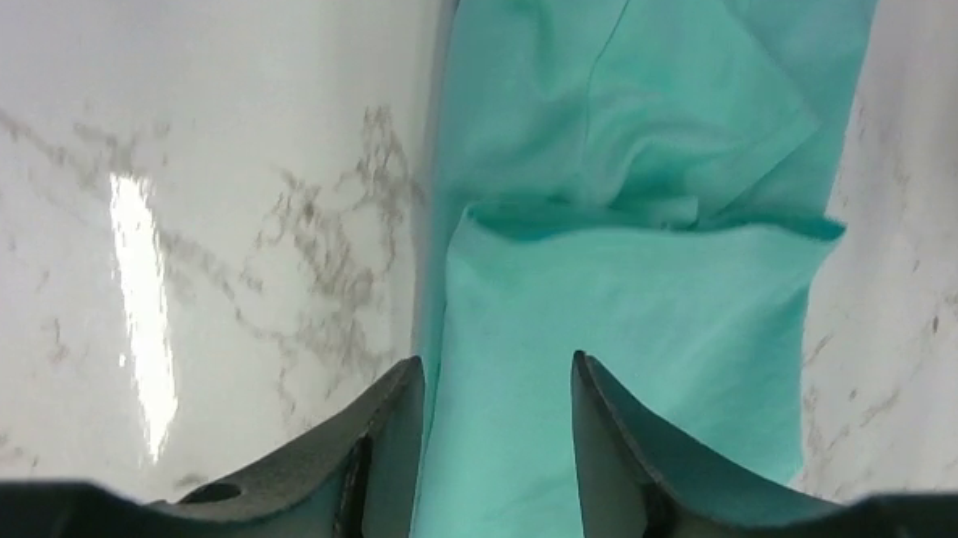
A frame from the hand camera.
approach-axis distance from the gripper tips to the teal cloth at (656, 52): 0.19 m
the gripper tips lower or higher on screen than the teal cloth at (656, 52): lower
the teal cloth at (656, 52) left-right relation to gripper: right
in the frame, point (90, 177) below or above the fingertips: above
